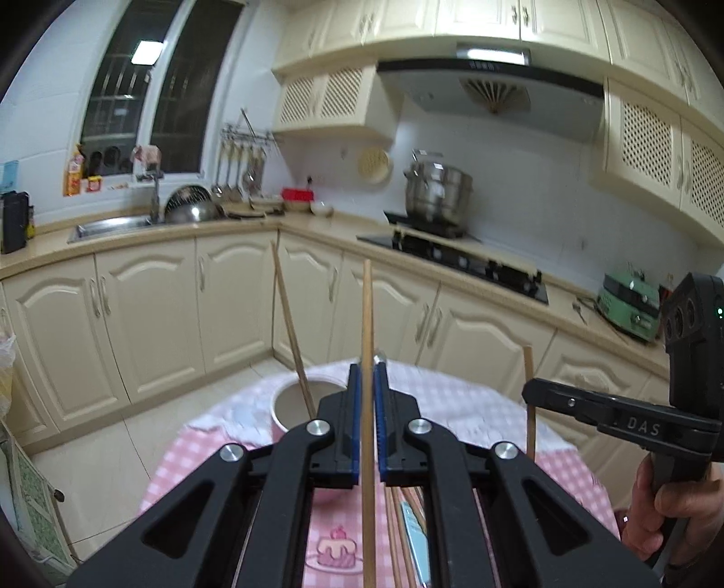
Operator: Between the spot at 269,233 and the pink cup seen at 276,407, what's the distance?
Robot: 1.149 m.
Operator: Looking at this photo, what's the depth of the black hob seen at 453,258?
Robot: 0.947 m.
Operator: Can you tell how far the pink cup seen at 276,407 is from the camera?
Robot: 0.216 m.
Operator: How much larger is the depth of the spot at 564,373 than that of the wooden chopstick seen at 367,308?
Robot: 0.536 m.
Operator: Which one is more in the foreground, the spot at 269,233 or the spot at 279,325?
Robot: The spot at 269,233.
Operator: Order the spot at 404,401 and the spot at 431,133 by distance to the camera: which is closest?
Robot: The spot at 404,401.
Operator: The spot at 192,260 and the spot at 433,412: which is further from the camera?
Robot: The spot at 192,260.
